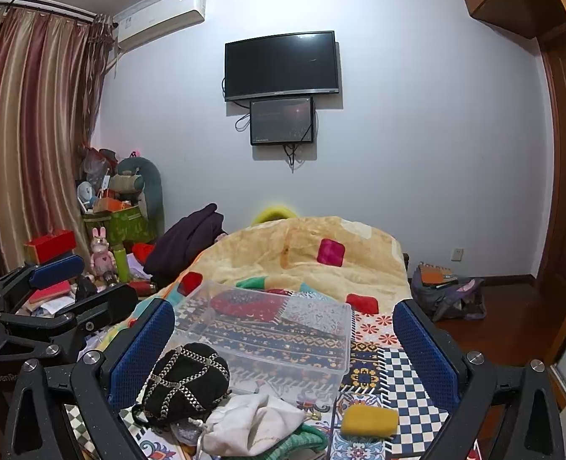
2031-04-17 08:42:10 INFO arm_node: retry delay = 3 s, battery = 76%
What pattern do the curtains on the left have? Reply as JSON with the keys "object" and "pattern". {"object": "curtains", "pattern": "vertical stripes"}
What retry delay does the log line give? The log line gives a retry delay of 3 s.
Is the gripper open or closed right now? It is open.
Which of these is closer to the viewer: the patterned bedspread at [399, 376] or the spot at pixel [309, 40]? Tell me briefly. The patterned bedspread at [399, 376] is closest.
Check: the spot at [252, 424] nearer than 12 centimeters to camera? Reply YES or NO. NO
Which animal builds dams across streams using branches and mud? Beavers build dams across streams using branches and mud.
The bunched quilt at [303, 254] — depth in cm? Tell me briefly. 82.4 centimeters from the camera.
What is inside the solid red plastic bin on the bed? The bin is clear, not red, and looks empty.
